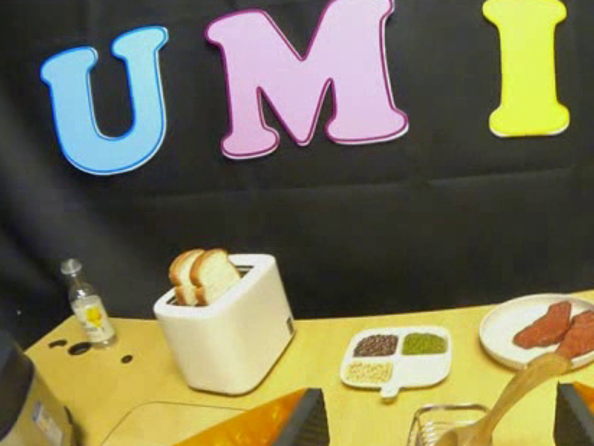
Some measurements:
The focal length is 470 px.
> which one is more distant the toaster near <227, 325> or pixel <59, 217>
That's pixel <59, 217>.
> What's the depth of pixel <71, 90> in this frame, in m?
Depth: 0.859 m.
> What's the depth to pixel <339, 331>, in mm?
Pixel <339, 331> sits about 759 mm away.
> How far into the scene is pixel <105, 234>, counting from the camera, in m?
The camera is 0.946 m from pixel <105, 234>.
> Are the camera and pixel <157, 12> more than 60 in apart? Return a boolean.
False
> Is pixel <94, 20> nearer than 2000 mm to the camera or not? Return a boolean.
True
